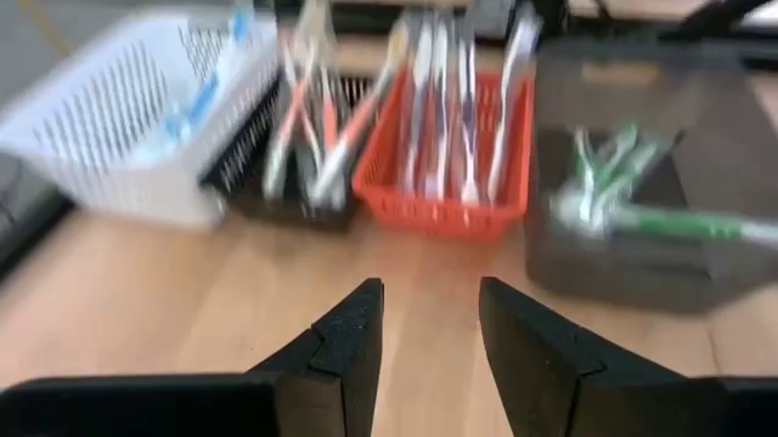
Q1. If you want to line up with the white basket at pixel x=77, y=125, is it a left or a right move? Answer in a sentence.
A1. For alignment with the white basket at pixel x=77, y=125, the direction of travel is left.

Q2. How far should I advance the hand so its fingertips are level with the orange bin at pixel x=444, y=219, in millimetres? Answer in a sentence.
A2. Along where the gripper points, the separation between its tips and the orange bin at pixel x=444, y=219 is 154mm.

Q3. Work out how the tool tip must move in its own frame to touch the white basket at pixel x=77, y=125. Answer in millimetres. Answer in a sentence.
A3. Measured from the fingertips in the gripper's frame, the white basket at pixel x=77, y=125 lies 270mm left, 21mm up and 231mm forward.

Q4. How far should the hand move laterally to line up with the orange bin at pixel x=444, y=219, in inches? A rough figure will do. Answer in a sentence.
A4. To be in line with the orange bin at pixel x=444, y=219, the fingertips should slide 1in right.

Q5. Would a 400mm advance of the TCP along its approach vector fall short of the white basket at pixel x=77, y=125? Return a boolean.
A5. False

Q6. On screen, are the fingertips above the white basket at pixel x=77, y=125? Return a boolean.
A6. False.

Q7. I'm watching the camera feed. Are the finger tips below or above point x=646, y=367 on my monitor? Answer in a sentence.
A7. The finger tips appear above point x=646, y=367 in the 2D image.

